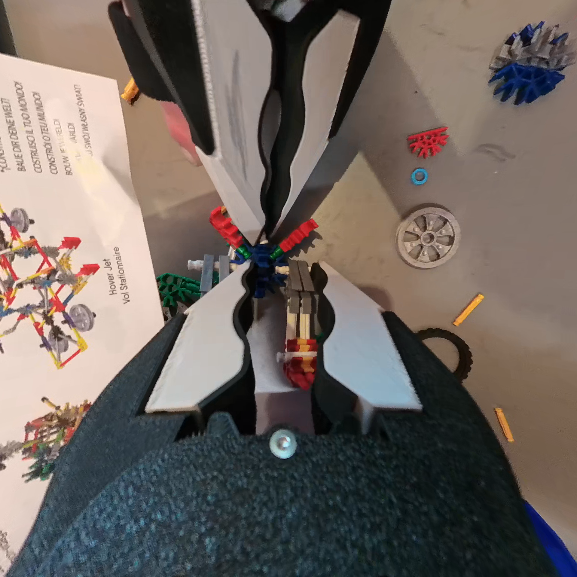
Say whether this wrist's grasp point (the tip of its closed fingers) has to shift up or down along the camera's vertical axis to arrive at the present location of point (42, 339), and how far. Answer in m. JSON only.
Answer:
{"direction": "down", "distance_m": 0.032}

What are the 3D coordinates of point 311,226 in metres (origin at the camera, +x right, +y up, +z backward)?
(0.014, 0.038, -0.151)

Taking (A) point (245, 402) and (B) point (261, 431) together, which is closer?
(A) point (245, 402)

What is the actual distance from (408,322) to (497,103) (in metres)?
0.14

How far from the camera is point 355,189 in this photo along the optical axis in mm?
163

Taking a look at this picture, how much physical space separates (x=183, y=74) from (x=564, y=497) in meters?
0.33

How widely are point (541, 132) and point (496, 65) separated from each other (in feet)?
0.16

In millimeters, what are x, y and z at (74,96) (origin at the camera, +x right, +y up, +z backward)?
(-75, 67, -85)

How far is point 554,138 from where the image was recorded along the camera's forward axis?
14.5 centimetres

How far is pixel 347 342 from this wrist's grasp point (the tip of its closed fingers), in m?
0.08

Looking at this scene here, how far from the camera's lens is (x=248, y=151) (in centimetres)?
9.7

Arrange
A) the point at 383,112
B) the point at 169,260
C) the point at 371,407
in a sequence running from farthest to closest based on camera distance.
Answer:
the point at 169,260
the point at 383,112
the point at 371,407

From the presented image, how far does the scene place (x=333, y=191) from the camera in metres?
0.17

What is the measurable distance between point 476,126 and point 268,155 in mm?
131

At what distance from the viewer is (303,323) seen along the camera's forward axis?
0.15 metres

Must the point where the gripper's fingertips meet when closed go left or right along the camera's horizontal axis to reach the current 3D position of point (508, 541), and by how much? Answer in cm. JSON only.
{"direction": "right", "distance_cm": 3.8}

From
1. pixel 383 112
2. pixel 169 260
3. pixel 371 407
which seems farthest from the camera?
pixel 169 260

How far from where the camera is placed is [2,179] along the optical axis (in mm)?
75

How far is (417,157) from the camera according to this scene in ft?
0.51

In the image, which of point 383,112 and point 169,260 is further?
point 169,260

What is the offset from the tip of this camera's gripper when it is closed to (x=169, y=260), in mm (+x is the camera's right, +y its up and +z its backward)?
(-91, 6, -33)

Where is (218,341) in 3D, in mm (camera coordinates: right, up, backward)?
(-23, -18, -81)

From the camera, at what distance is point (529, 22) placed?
5.43 inches

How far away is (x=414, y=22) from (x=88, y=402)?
25.5cm

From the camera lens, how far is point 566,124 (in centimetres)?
14.3

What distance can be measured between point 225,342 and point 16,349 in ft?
0.21
